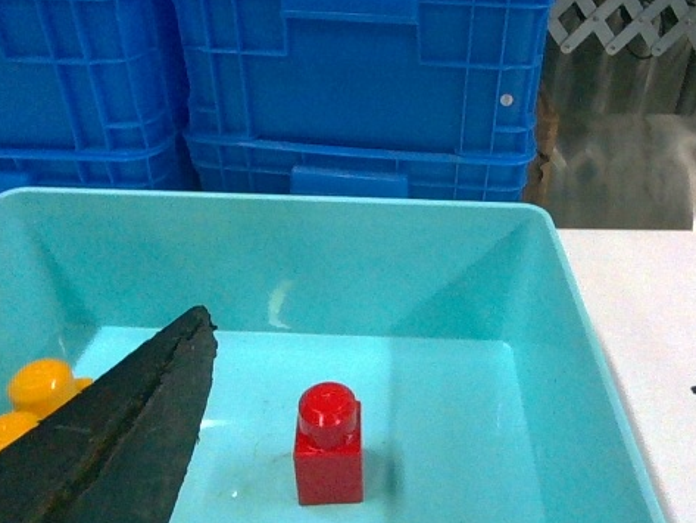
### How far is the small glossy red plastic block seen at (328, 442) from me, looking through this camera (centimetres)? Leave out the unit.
27.0

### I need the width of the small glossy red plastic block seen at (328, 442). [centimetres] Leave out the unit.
3.1

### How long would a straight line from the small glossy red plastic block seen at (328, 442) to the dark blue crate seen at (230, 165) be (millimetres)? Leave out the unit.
327

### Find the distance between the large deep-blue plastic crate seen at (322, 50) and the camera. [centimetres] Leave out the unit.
48.0

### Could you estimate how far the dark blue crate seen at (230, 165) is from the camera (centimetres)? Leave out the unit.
53.7

